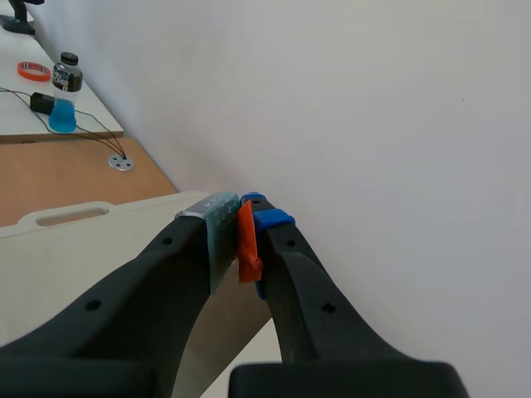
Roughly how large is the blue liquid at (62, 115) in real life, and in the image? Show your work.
Real span ≈ 9.2 cm
Edge pixels: (62, 99), (62, 133)
Span in pixels = 133 - 99 = 34 px
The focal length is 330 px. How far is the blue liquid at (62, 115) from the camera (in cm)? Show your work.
Depth = focal length * real span / span in pixels = 330 * 9.2 / 34 = 89.3 cm
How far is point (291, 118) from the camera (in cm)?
68.3
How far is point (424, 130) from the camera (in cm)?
53.3
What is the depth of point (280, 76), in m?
0.68
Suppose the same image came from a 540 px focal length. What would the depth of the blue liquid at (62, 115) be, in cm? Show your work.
Depth = focal length * real span / span in pixels = 540 * 9.2 / 34 = 146.1 cm
